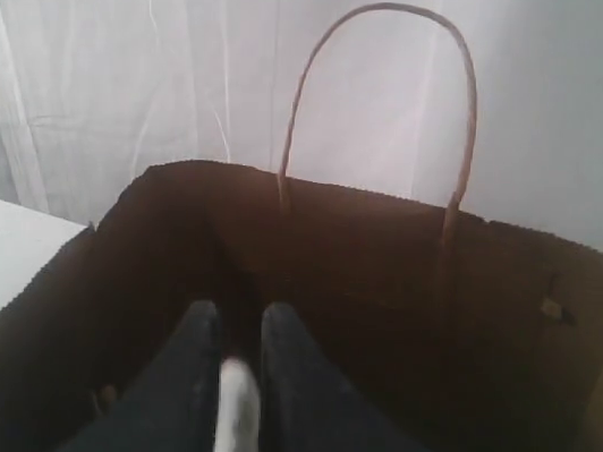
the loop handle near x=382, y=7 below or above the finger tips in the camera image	above
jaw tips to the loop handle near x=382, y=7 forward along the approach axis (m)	0.424
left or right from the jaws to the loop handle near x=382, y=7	right
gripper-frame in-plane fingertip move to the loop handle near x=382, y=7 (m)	0.133 to the right, 0.055 up
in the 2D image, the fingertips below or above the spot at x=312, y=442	above
